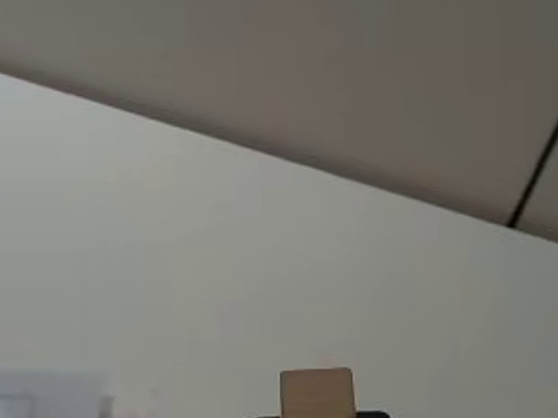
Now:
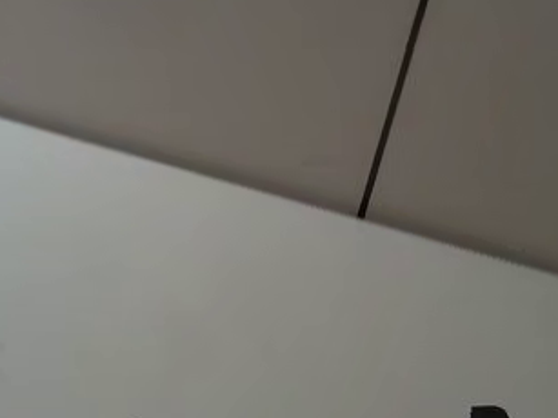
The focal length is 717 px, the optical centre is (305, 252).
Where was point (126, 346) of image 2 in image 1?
hidden
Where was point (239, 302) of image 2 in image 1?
[399, 336]
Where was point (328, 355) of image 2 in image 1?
[498, 400]
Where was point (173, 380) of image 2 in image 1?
out of view
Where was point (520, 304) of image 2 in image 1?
out of view
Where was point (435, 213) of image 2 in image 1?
out of view
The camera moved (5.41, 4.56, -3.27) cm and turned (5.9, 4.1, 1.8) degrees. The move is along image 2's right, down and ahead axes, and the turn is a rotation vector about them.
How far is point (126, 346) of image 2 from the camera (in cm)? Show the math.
Match in image 1: hidden, so can't triangulate
Depth by eye: about 32.2 cm
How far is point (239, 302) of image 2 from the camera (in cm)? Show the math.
Match in image 1: (399, 336)
Lens distortion: small
Corrected for the turn = (399, 336) rotated by (-5.9, -4.1, -1.8) degrees = (352, 409)
Shift in x = 352 - 239 = 113 px
Pixels from centre = 352 - 305 = 47 px
Depth = (focal length * move right - pixels from centre * move ahead) / shift = (717 * 5.41 - 47 * (-3.27)) / 113 = (3878.97 - (-153.69)) / 113 = 4032.66 / 113 = 35.7 cm
